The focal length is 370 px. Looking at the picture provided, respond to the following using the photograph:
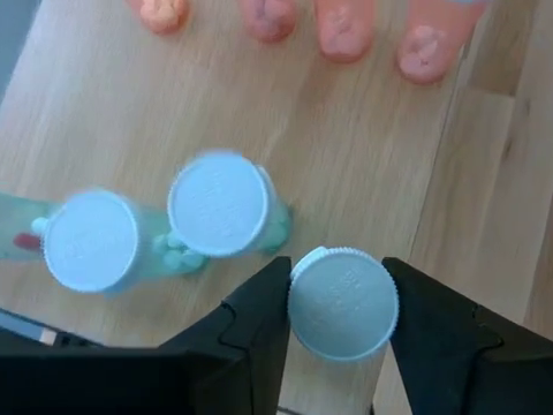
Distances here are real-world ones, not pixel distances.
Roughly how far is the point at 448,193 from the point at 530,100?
0.099 metres

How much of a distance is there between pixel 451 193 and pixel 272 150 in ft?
0.607

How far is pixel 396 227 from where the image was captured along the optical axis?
5.78 inches

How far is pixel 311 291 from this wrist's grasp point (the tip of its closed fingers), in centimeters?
2.3

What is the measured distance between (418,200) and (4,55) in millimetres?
1741

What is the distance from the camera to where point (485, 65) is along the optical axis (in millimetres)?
287

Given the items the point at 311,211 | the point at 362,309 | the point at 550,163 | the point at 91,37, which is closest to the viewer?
the point at 362,309

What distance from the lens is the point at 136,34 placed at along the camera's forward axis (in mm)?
178

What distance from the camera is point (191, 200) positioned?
9.8 centimetres

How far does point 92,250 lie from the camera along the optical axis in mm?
101

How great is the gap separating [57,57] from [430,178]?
0.180m

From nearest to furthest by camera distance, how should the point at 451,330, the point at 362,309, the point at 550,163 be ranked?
1. the point at 451,330
2. the point at 362,309
3. the point at 550,163

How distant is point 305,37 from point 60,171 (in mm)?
125

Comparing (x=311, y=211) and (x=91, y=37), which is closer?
(x=311, y=211)

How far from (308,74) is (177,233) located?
98 millimetres

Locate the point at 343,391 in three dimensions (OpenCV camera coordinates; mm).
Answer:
(26, 71, 142)

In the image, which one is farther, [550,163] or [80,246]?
[550,163]

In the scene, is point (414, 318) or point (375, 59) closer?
point (414, 318)

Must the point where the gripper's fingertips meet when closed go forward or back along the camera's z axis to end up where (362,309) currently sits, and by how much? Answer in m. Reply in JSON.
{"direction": "back", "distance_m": 0.022}

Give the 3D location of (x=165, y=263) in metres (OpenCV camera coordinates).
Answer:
(-0.043, 0.022, 0.150)

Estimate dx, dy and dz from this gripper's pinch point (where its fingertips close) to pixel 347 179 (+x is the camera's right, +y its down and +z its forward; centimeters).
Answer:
(1.0, -3.2, 4.4)

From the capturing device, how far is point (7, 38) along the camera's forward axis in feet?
4.724

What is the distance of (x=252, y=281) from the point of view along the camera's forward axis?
86 millimetres

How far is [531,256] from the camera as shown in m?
0.266

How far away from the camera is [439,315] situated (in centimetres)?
6.9

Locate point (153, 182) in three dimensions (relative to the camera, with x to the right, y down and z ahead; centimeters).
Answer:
(-5.3, -1.1, 16.8)

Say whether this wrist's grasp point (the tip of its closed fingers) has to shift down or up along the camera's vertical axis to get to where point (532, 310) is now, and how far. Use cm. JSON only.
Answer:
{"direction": "down", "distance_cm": 5.7}
